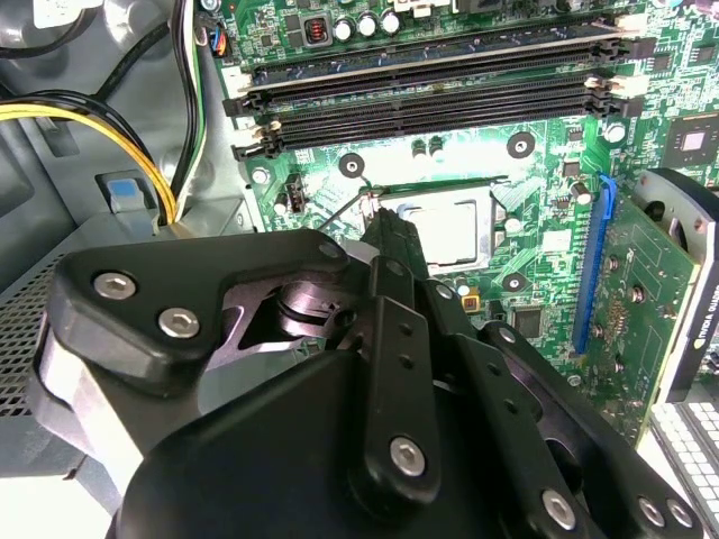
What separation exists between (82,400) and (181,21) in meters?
0.15

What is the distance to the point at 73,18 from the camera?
11.2cm

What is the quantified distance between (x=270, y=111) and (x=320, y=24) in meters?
0.04

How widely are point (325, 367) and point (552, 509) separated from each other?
0.04 meters

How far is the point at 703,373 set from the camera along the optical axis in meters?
0.27

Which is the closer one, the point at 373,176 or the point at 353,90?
the point at 353,90

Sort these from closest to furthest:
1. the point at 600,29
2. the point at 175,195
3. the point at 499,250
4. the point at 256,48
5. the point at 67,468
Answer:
the point at 67,468 < the point at 600,29 < the point at 256,48 < the point at 175,195 < the point at 499,250

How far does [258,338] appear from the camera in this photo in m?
0.10

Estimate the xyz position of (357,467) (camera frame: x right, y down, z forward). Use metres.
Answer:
(0.000, 0.028, 0.062)

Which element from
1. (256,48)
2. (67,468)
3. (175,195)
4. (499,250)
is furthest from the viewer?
(499,250)

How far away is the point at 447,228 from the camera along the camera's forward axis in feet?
0.71

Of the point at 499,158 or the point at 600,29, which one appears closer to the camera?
the point at 600,29

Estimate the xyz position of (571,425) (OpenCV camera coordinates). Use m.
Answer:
(0.047, 0.035, 0.098)

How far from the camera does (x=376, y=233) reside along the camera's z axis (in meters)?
0.15

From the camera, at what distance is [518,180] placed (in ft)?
0.67

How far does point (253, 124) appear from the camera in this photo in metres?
0.20

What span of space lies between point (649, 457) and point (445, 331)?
206 mm

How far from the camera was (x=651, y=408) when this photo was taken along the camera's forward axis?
18.1 cm

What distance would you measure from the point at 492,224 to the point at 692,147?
0.293 ft

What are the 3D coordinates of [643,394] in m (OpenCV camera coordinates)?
(0.118, 0.053, 0.182)

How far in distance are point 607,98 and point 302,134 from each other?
12.3 cm

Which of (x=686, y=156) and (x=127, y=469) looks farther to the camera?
(x=686, y=156)

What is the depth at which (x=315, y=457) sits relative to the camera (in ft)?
0.21
